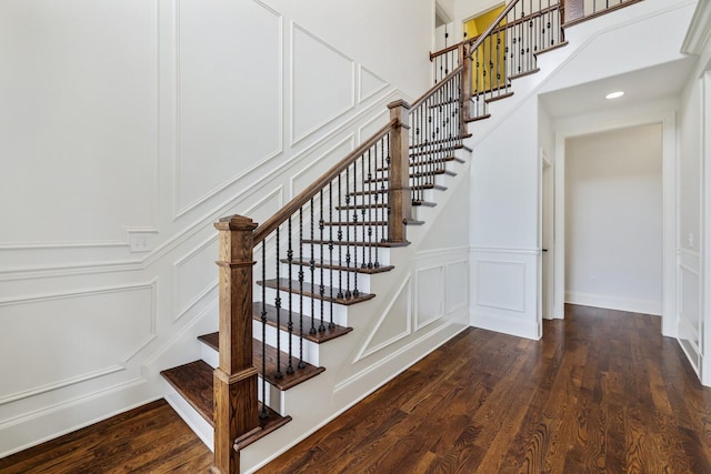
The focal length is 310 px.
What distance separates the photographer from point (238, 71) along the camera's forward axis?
2.54 meters

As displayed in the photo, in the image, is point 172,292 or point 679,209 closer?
point 172,292

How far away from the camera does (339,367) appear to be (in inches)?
77.0

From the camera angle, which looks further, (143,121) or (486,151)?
(486,151)

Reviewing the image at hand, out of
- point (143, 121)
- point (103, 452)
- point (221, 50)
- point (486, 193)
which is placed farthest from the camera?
point (486, 193)

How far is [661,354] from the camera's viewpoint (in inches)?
111

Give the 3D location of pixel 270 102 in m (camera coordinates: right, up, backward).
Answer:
(-0.76, 1.21, -2.76)

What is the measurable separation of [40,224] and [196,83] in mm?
1352

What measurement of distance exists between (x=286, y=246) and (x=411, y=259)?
1.18 meters

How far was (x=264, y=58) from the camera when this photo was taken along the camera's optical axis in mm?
2709

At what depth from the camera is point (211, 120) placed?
239cm

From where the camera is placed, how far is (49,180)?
1723 millimetres

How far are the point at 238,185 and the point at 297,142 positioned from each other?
0.77 meters

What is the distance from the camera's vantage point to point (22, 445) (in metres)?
1.64

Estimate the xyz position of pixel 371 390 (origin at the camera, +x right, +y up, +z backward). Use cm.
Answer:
(12, -111, -222)

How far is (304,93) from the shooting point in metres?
3.07

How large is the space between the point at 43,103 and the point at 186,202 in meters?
0.88

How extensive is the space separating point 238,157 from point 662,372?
12.7ft

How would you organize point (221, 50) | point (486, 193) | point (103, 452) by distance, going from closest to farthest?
point (103, 452), point (221, 50), point (486, 193)

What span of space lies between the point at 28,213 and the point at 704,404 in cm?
426

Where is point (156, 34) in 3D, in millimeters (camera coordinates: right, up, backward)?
(-1359, 1378, -2096)

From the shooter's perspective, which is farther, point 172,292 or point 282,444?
point 172,292

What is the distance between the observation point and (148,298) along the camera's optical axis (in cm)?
208
